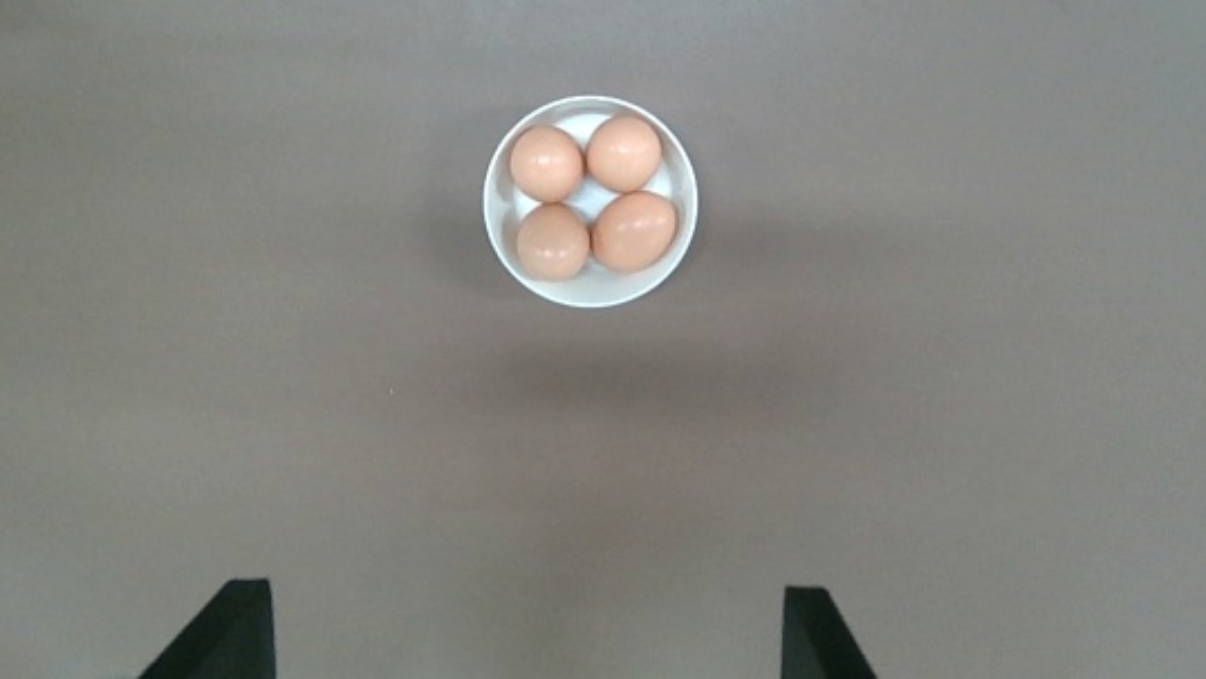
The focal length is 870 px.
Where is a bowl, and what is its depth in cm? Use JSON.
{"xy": [599, 285], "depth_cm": 50.6}
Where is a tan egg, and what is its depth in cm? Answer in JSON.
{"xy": [635, 229], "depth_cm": 49.0}
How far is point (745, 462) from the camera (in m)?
0.572
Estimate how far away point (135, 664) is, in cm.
62.6
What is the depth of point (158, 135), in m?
0.527
